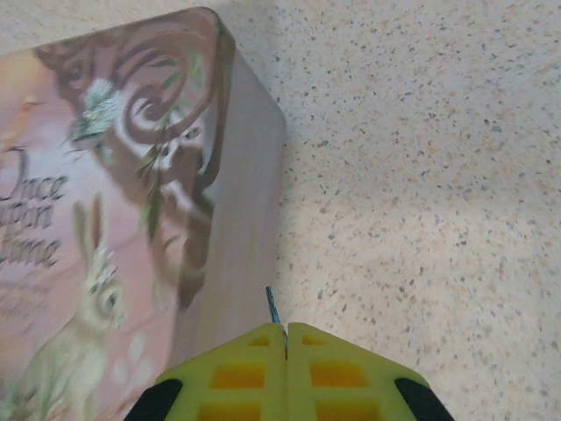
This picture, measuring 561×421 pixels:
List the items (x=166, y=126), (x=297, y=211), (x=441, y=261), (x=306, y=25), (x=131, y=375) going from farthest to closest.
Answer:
1. (x=306, y=25)
2. (x=297, y=211)
3. (x=441, y=261)
4. (x=166, y=126)
5. (x=131, y=375)

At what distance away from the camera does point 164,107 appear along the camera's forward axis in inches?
5.36

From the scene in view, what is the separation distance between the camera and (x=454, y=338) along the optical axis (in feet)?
0.61

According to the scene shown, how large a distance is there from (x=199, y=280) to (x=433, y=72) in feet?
0.62

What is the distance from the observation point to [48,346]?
135mm

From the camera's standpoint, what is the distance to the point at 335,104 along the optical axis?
22.7 cm

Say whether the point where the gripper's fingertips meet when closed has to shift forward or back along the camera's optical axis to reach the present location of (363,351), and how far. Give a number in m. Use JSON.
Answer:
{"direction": "back", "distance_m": 0.019}

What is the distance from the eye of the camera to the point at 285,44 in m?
0.24

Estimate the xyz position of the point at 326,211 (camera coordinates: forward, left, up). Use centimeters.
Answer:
(21.8, -2.8, 0.1)

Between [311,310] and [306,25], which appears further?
[306,25]

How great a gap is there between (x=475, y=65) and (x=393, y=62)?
0.159 feet

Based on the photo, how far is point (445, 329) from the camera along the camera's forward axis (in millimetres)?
188

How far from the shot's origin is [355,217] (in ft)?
0.69

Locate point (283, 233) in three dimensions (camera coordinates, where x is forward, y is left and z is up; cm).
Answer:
(22.3, -0.1, -1.3)

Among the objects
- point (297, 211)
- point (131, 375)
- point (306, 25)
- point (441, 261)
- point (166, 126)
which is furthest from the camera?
point (306, 25)

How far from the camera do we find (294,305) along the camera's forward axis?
8.41 inches

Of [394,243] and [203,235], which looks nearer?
[203,235]

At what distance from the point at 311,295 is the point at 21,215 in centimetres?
15.6

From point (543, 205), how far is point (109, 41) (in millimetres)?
236

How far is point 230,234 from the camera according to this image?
13.9 cm

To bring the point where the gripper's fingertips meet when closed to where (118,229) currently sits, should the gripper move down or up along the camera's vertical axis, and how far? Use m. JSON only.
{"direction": "up", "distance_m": 0.029}

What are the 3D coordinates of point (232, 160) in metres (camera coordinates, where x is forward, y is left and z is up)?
(0.143, 0.020, 0.022)

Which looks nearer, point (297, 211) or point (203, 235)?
point (203, 235)

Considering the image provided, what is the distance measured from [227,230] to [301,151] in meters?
0.11

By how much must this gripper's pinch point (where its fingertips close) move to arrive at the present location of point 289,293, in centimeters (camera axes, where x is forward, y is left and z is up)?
(12.3, -0.4, -1.5)

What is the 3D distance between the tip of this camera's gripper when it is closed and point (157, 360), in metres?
0.05

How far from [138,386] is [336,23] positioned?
242 millimetres
